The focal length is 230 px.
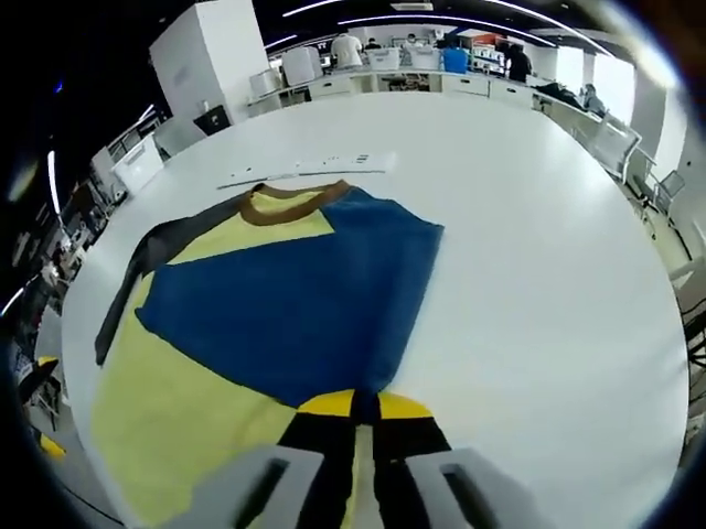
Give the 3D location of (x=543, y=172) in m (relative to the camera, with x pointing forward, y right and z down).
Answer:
(0.223, 0.253, -0.155)

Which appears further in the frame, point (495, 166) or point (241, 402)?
point (495, 166)

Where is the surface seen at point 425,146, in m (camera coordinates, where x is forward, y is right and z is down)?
(0.281, 0.090, -0.196)

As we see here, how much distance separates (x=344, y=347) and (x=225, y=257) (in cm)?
15.3

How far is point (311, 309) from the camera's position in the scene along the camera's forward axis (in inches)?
5.64

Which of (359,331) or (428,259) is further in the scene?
(428,259)

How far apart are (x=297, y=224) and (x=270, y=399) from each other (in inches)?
6.07

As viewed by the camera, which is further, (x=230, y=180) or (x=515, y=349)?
(x=230, y=180)

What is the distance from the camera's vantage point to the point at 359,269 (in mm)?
156

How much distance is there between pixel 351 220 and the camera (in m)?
0.193

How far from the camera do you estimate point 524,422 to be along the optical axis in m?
0.092

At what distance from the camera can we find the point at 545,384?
10.0 centimetres

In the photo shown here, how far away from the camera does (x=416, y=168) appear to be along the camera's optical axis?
245mm

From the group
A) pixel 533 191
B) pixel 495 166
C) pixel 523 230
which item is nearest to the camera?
pixel 523 230

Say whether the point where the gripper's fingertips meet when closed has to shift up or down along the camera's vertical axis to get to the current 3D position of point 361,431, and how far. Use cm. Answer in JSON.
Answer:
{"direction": "down", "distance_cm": 2.1}

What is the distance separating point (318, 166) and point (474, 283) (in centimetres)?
24.6

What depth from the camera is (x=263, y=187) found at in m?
0.265

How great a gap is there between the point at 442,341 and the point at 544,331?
7.5 centimetres

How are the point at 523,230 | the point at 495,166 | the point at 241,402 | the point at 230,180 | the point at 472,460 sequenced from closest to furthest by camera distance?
the point at 472,460, the point at 241,402, the point at 523,230, the point at 495,166, the point at 230,180

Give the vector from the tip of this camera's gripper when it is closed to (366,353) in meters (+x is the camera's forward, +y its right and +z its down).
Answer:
(-0.005, -0.009, -0.017)

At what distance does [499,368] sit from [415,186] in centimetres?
18.8

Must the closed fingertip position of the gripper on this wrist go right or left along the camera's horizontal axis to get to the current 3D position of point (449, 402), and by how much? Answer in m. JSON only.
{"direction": "right", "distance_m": 0.037}

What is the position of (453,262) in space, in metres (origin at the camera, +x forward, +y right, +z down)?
(0.162, 0.068, -0.015)

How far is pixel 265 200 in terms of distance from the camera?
24.8 centimetres

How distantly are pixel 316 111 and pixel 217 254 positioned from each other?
0.539 metres

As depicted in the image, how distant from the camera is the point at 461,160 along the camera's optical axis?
24.8 cm

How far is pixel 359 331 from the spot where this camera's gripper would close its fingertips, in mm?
31
